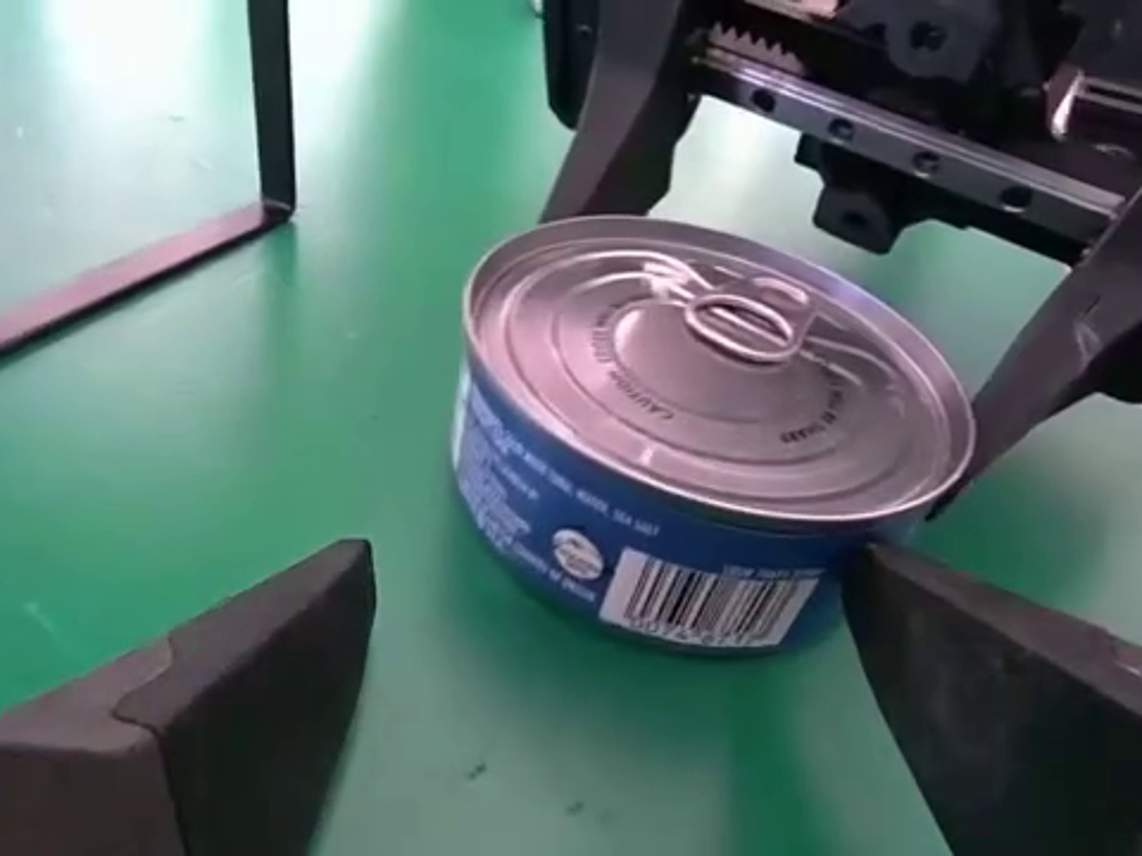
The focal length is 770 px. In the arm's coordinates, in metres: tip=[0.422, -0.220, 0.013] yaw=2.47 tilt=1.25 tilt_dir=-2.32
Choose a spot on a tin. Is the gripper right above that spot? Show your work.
Tin: at (710, 429)
Spot straight below the gripper: (613, 570)
Offset right in the picture ~ 0.009 m
Offset up in the picture ~ 0.011 m
Picture right, in the arm's axes = (cos(yaw), sin(yaw)) = (cos(2.47), sin(2.47)) = (-0.783, 0.622)
Picture up, in the arm's axes = (-sin(yaw), cos(yaw)) = (-0.622, -0.783)
Move = offset right * picture right + offset up * picture up = 0.009 * (-0.783, 0.622) + 0.011 * (-0.622, -0.783) = (-0.014, -0.003) m
Goal = tip + move = (0.422, -0.220) + (-0.014, -0.003) = (0.408, -0.223) m
Distance to move = sqrt((-0.014)**2 + (-0.003)**2) = 0.014 m
Lined up (within 0.02 m)? 0.014 < 0.02, so yes
